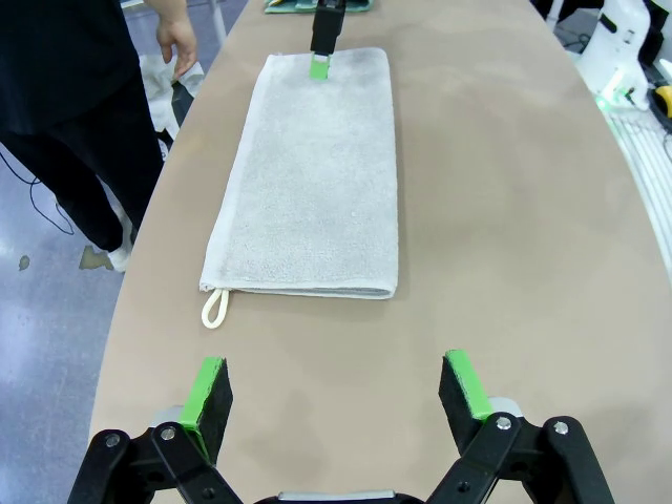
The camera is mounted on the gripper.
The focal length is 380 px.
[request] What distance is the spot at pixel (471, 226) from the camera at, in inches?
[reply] 14.1 inches
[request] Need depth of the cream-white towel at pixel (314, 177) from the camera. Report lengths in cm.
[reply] 39.0 centimeters
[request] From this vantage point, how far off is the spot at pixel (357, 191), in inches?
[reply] 14.9 inches
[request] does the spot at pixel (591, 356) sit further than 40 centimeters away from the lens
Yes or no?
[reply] no
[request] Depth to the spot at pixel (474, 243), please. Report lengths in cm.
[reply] 35.0 centimeters
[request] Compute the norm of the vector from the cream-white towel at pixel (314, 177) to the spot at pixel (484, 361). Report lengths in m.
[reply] 0.244 meters
